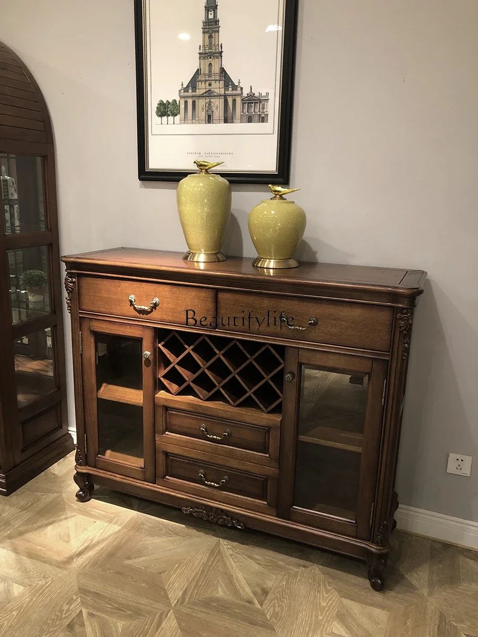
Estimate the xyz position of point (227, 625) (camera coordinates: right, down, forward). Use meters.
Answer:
(-0.04, 0.99, 1.62)

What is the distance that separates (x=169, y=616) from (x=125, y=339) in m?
0.98

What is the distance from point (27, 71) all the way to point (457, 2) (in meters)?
1.80

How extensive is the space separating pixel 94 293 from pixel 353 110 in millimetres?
1214

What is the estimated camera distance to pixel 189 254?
1990mm

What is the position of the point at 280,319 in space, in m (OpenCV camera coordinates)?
(0.14, 0.00, 1.72)

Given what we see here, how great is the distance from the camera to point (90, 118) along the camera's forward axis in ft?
7.54

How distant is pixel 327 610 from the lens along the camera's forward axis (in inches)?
66.5

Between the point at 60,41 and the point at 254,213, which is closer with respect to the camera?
the point at 254,213

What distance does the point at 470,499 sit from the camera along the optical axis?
202 cm

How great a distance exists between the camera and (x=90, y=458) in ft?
7.11

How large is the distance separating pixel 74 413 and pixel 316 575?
1.50 m

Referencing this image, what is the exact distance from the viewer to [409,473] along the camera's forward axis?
6.85 ft

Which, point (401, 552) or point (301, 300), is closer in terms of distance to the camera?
point (301, 300)

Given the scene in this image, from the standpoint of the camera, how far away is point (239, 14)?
6.39ft

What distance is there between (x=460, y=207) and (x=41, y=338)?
1.93 meters

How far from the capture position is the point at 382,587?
1776mm

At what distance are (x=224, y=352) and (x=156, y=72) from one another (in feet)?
4.01

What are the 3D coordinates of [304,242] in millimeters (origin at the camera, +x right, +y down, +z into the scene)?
(269, -311, 2064)

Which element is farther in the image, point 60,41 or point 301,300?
point 60,41

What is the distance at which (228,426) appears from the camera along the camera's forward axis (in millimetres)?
1896
